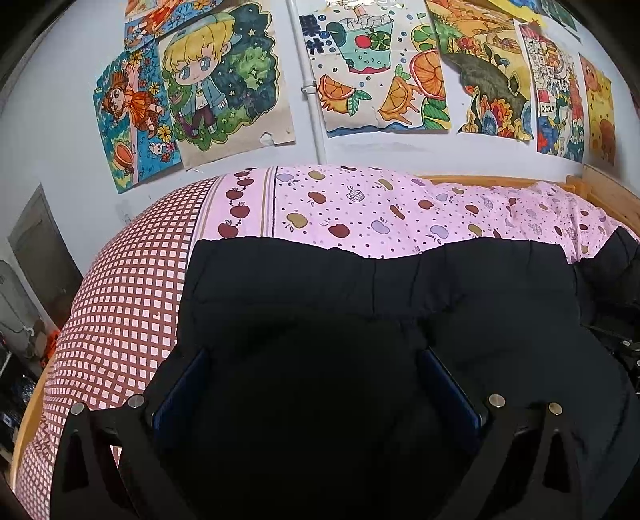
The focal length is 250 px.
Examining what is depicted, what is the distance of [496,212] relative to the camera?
24.6cm

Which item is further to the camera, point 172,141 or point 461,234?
point 172,141

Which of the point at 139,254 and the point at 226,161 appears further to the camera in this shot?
the point at 226,161

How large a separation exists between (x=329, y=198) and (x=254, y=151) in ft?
0.958

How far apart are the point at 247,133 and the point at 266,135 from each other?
0.134ft

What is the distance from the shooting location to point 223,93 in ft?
1.174

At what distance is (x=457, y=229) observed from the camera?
224 mm

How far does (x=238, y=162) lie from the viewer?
450mm

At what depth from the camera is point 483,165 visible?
41.7 centimetres

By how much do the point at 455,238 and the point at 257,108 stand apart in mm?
415

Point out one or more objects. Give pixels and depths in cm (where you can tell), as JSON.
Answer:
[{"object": "pink apple-print sheet", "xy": [400, 208], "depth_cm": 24.8}, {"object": "large black padded garment", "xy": [360, 280]}, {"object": "red-and-white checked cover", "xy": [119, 303], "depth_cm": 14.6}]

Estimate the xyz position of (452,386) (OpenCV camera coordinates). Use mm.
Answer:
(51, 41, 76)

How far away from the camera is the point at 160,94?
33.7 centimetres

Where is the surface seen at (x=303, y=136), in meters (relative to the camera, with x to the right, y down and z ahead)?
(-0.024, -0.273, 0.419)

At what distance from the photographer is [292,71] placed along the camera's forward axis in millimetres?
338

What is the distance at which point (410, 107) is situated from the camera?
36.9cm

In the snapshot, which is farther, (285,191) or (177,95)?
(177,95)

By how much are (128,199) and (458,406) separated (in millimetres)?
735
